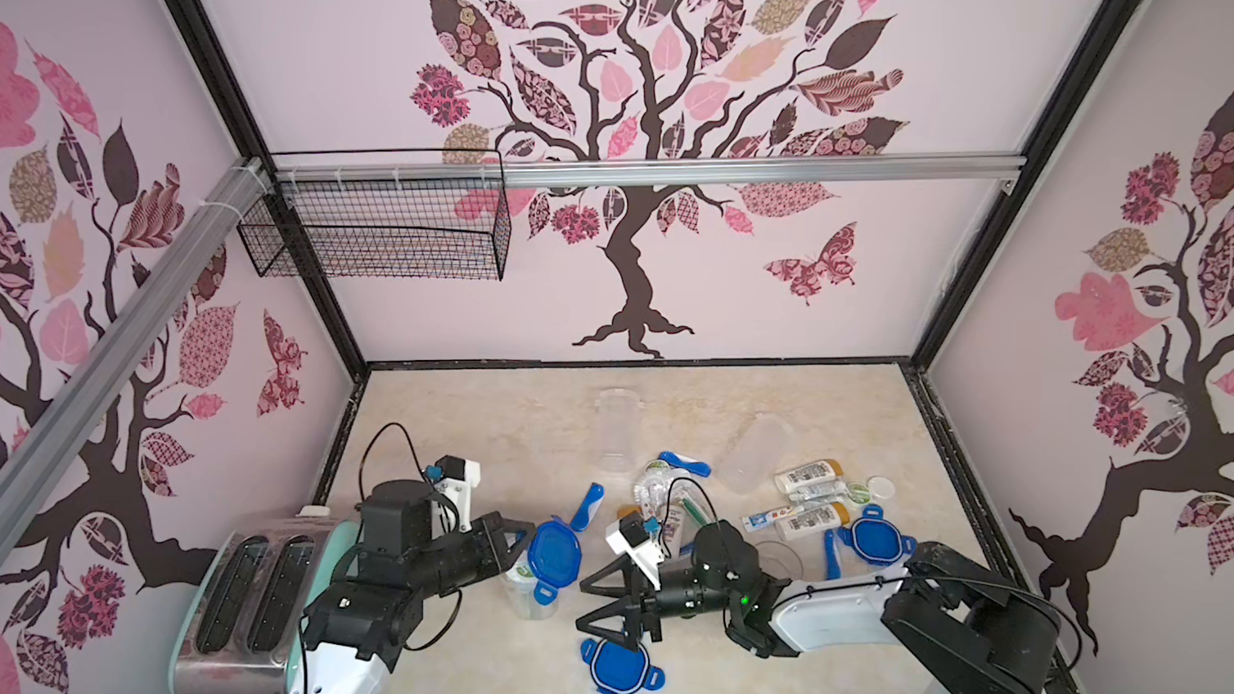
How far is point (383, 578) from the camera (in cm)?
56.6
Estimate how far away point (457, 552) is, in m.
0.637
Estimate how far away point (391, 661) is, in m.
0.529
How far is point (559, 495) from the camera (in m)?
1.043
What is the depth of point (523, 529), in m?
0.734
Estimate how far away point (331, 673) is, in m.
0.484
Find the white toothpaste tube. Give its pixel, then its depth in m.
(750, 522), 0.996 m
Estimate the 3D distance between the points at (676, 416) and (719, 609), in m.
0.514
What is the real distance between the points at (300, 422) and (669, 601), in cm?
75.8
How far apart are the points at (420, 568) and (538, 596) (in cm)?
17.7
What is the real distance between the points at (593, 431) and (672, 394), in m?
0.183
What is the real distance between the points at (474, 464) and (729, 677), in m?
0.475
